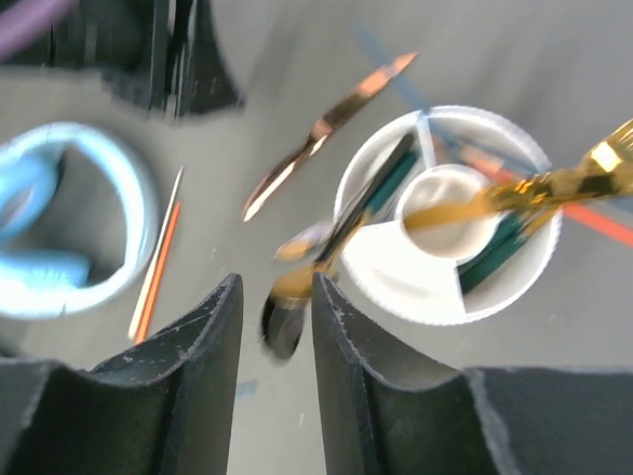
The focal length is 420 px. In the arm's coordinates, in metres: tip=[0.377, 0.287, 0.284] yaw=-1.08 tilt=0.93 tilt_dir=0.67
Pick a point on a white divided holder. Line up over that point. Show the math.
White divided holder: at (411, 281)
Going straight down, the gripper lands at: (325, 261)
Gap right in the image ≈ 0.057 m
Gap up in the image ≈ -0.016 m
Image right, in the arm's axes = (cos(yaw), sin(yaw)) = (cos(-1.08), sin(-1.08)) = (0.471, -0.882)
Image up, in the arm's axes = (-sin(yaw), cos(yaw)) = (0.882, 0.471)
Move = gap right × image right + gap up × image up = 0.057 × (0.471, -0.882) + (-0.016) × (0.882, 0.471) = (0.013, -0.058) m
New position = tip + move = (0.377, 0.287) + (0.013, -0.058) = (0.390, 0.229) m
Distance to move = √(0.013² + (-0.058)²) = 0.059 m
Lined up to begin with (within 0.02 m)? 0.059 ≥ 0.02, so no
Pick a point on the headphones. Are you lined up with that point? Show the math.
Headphones: at (4, 187)
Going straight down, the gripper lands at: (325, 261)
Gap right in the image ≈ -0.328 m
Gap up in the image ≈ 0.062 m
Image right, in the arm's axes = (cos(yaw), sin(yaw)) = (cos(-1.08), sin(-1.08)) = (0.471, -0.882)
Image up, in the arm's axes = (-sin(yaw), cos(yaw)) = (0.882, 0.471)
Move = gap right × image right + gap up × image up = -0.328 × (0.471, -0.882) + 0.062 × (0.882, 0.471) = (-0.100, 0.318) m
New position = tip + move = (0.377, 0.287) + (-0.100, 0.318) = (0.277, 0.605) m
Distance to move = √((-0.100)² + 0.318²) = 0.333 m
Lined up (within 0.02 m)? 0.333 ≥ 0.02, so no
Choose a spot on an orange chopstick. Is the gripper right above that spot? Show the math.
Orange chopstick: at (147, 316)
Going straight down, the gripper lands at: (325, 261)
Gap right in the image ≈ -0.211 m
Gap up in the image ≈ -0.071 m
Image right, in the arm's axes = (cos(yaw), sin(yaw)) = (cos(-1.08), sin(-1.08)) = (0.471, -0.882)
Image up, in the arm's axes = (-sin(yaw), cos(yaw)) = (0.882, 0.471)
Move = gap right × image right + gap up × image up = -0.211 × (0.471, -0.882) + (-0.071) × (0.882, 0.471) = (-0.162, 0.153) m
New position = tip + move = (0.377, 0.287) + (-0.162, 0.153) = (0.215, 0.440) m
Distance to move = √((-0.162)² + 0.153²) = 0.223 m
Lined up (within 0.02 m)? 0.223 ≥ 0.02, so no
